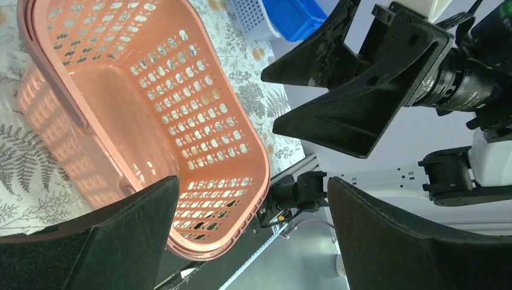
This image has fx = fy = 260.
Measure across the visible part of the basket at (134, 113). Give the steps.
Actual size ≈ 23.1 cm
Edge pixels: (57, 159), (225, 75)
Size in the image = √((225 − 57)² + (159 − 75)²) = 188 px
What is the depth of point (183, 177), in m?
0.45
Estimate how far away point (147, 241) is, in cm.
10.7
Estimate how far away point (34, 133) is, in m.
0.31
